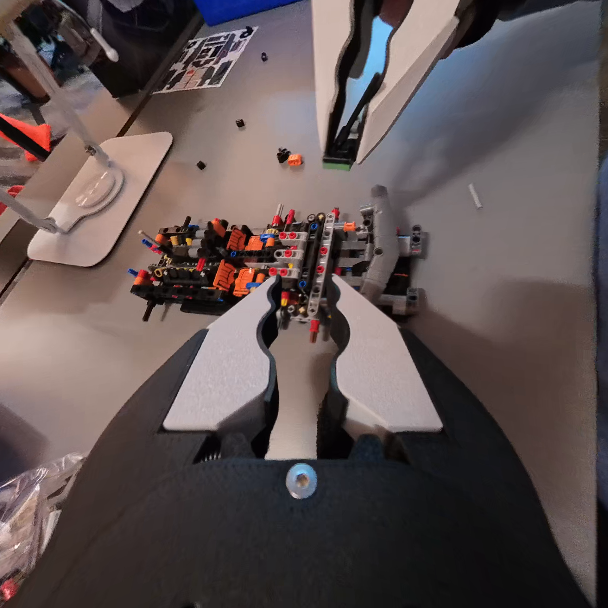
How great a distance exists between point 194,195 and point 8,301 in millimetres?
281

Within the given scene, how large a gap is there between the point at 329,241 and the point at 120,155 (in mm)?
397

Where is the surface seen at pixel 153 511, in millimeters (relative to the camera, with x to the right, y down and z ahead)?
(-27, 37, 45)

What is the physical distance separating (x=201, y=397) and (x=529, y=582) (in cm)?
7.1

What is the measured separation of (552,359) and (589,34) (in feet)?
1.015

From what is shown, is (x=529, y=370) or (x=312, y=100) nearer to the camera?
(x=529, y=370)

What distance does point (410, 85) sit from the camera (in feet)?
0.399

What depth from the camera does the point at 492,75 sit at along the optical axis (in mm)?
245

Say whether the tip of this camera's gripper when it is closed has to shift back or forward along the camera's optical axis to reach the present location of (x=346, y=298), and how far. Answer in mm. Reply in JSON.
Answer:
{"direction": "back", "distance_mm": 41}

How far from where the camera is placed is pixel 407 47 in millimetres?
115

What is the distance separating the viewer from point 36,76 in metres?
0.293

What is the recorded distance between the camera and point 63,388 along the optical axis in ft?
0.816

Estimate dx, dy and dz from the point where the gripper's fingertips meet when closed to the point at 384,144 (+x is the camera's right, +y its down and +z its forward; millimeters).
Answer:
(80, -142, 100)

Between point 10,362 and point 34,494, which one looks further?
point 10,362

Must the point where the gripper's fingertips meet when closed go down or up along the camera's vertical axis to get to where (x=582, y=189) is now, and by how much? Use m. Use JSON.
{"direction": "up", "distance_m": 0.067}

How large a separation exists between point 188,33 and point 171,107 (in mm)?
239

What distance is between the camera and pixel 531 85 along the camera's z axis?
22.8 centimetres

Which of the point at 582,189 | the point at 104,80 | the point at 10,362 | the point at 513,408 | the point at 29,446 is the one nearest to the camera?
the point at 513,408

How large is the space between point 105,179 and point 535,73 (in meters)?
0.502

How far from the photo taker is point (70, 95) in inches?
111.15

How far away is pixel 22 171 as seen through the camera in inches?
94.56

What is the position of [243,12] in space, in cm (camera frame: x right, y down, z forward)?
(-10.7, -51.3, 44.9)

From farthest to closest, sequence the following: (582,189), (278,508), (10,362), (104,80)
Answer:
(104,80), (10,362), (582,189), (278,508)

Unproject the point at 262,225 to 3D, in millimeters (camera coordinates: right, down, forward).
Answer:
(-42, -78, 257)

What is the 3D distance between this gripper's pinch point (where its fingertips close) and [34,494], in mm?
262

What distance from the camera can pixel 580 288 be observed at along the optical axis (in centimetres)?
16.1

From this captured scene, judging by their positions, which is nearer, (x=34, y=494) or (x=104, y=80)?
(x=34, y=494)
